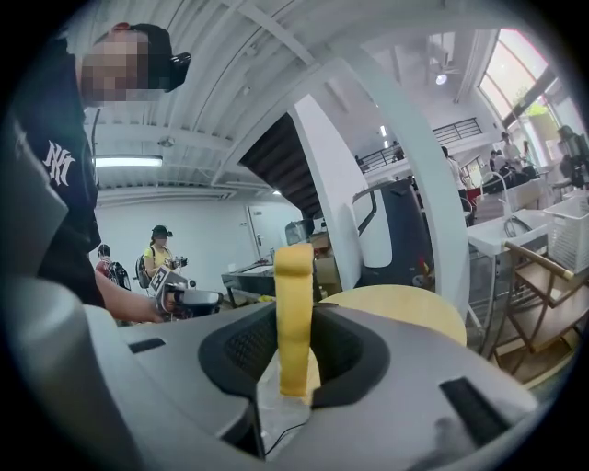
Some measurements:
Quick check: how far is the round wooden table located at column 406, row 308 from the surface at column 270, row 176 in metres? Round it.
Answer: Approximately 2.8 meters.
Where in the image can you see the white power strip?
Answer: I don't see a white power strip.
